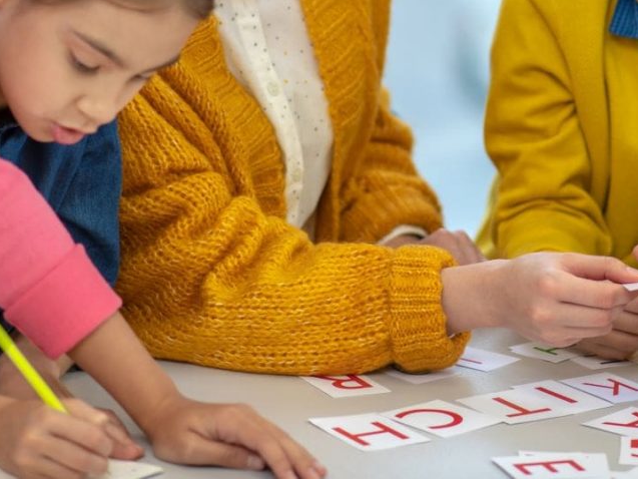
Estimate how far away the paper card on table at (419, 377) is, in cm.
247.4
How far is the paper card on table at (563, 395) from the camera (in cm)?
243.1
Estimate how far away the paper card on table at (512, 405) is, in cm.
241.2
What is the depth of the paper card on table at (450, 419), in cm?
238.7
